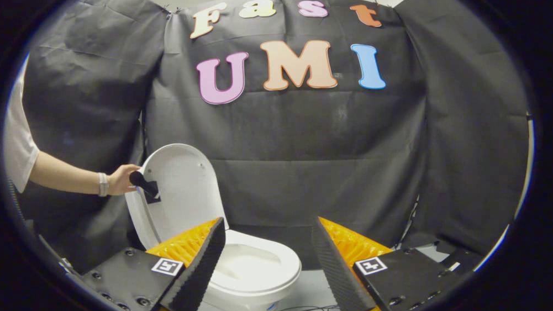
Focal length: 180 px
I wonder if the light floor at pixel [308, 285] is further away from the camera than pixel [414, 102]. Nope
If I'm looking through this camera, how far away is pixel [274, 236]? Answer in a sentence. From where the picture was taken, pixel [274, 236] is about 32.6 inches away.
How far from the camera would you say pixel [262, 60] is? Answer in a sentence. As far as I can tell, pixel [262, 60] is 29.2 inches from the camera.
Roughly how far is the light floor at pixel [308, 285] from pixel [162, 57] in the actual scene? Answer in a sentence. The distance separating the light floor at pixel [308, 285] and pixel [162, 57] is roughly 63.4 inches.
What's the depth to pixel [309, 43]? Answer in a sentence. Pixel [309, 43] is at a depth of 27.2 inches.
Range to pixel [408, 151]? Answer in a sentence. As far as I can tell, pixel [408, 151] is 27.7 inches from the camera.
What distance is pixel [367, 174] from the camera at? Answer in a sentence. The distance between the lens and pixel [367, 174] is 29.7 inches.
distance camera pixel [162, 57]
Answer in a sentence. From the lens, pixel [162, 57] is about 31.4 inches away.
